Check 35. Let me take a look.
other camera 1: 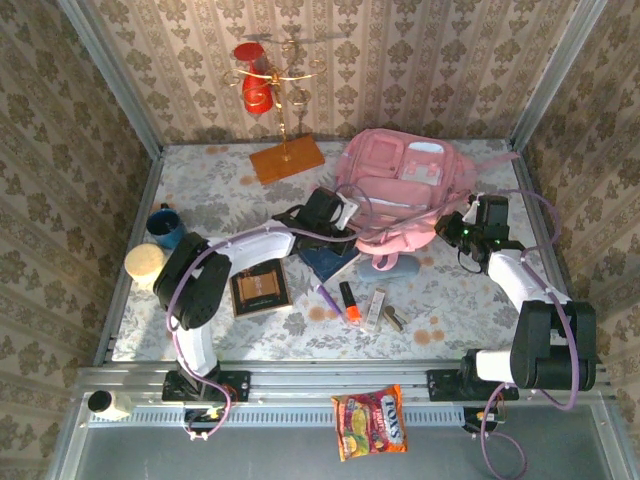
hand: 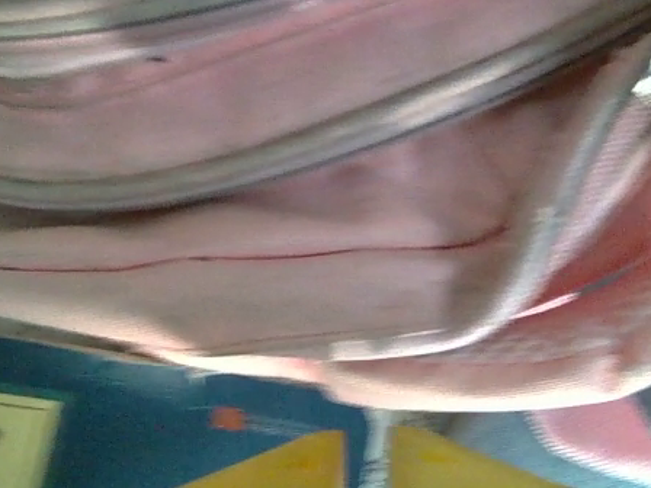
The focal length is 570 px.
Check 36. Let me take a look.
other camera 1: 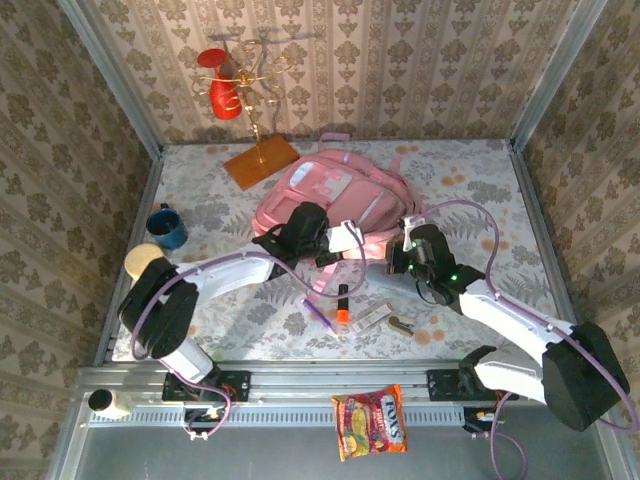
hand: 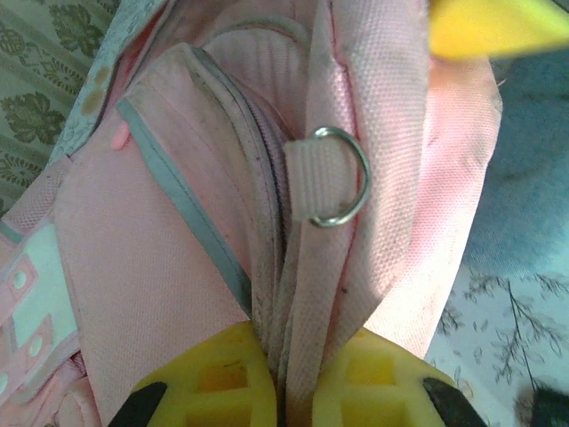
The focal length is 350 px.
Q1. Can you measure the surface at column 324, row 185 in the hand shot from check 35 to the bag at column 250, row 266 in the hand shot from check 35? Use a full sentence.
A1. A string stretched from the surface at column 324, row 185 in the hand shot from check 35 to the bag at column 250, row 266 in the hand shot from check 35 would measure 2.2 cm.

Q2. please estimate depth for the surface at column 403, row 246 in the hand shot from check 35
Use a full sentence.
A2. The scene depth at the surface at column 403, row 246 in the hand shot from check 35 is 11.1 cm.

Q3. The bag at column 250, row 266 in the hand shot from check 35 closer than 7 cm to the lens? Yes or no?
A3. no

